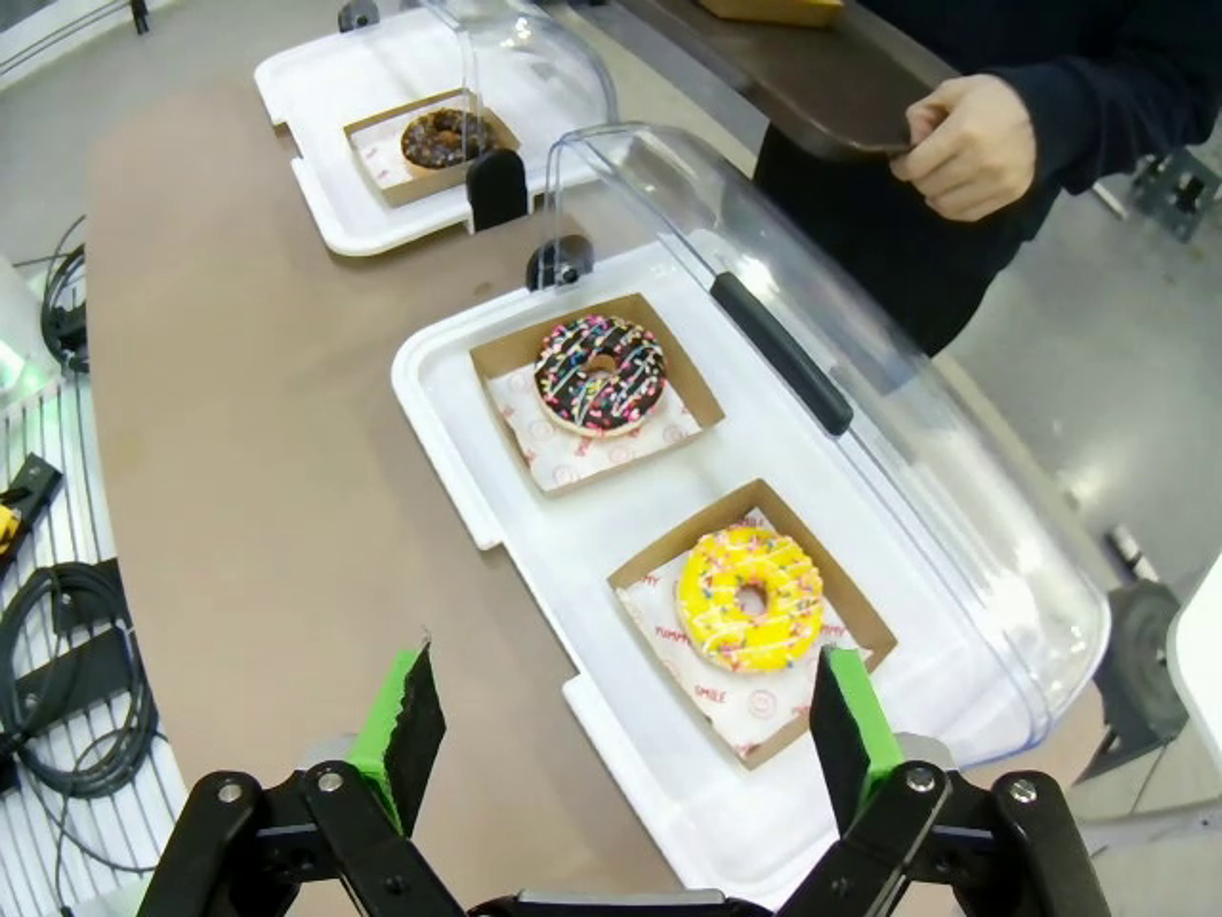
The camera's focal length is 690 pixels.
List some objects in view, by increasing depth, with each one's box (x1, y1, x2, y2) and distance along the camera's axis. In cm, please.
1. clear plastic lid: [535, 124, 1109, 751], 28.2 cm
2. white plastic tray: [391, 245, 1031, 906], 37.3 cm
3. brown cardboard box: [607, 480, 897, 768], 41.7 cm
4. yellow frosted donut: [678, 525, 823, 672], 41.9 cm
5. chocolate donut with sprinkles: [535, 315, 666, 437], 47.8 cm
6. brown cardboard box: [472, 294, 724, 493], 49.6 cm
7. brown cardboard box: [344, 90, 519, 206], 57.9 cm
8. chocolate donut with sprinkles: [401, 109, 496, 170], 60.5 cm
9. white plastic tray: [254, 10, 590, 256], 68.9 cm

